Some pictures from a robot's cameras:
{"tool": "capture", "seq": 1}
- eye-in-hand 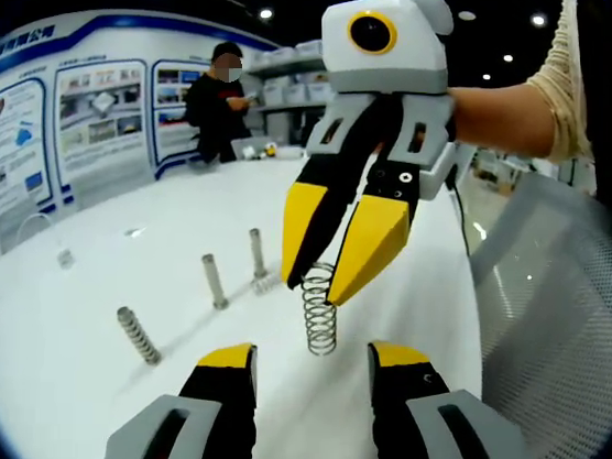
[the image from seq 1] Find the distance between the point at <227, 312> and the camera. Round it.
Approximately 0.21 metres.

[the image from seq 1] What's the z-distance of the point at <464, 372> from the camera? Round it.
Approximately 0.13 metres.

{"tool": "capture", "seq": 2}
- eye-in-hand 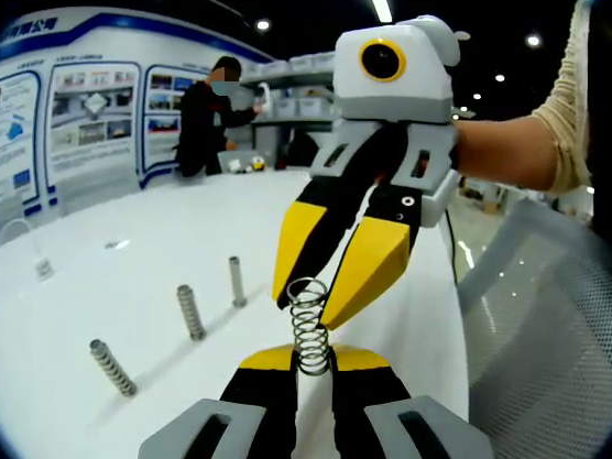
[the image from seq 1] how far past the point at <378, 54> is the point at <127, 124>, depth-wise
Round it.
Approximately 1.38 metres.

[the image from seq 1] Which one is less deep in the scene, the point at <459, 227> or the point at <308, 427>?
The point at <308, 427>.

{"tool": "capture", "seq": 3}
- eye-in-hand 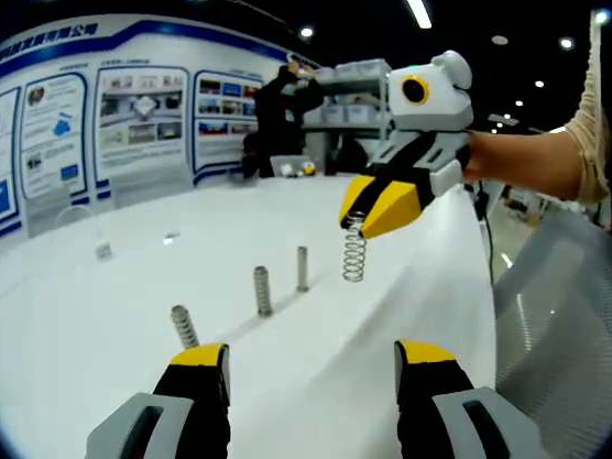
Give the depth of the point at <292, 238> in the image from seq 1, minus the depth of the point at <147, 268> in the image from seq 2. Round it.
-0.20 metres.

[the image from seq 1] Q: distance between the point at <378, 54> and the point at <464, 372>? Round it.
Approximately 0.23 metres.

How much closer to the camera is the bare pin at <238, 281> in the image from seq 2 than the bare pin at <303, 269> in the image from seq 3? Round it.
0.05 metres.

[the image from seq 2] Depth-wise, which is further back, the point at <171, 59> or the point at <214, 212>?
The point at <171, 59>.

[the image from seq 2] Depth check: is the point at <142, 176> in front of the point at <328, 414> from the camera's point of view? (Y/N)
N.

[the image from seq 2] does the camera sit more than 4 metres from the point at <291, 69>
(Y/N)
N.

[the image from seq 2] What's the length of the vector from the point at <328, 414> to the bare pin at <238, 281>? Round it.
Approximately 0.16 metres.

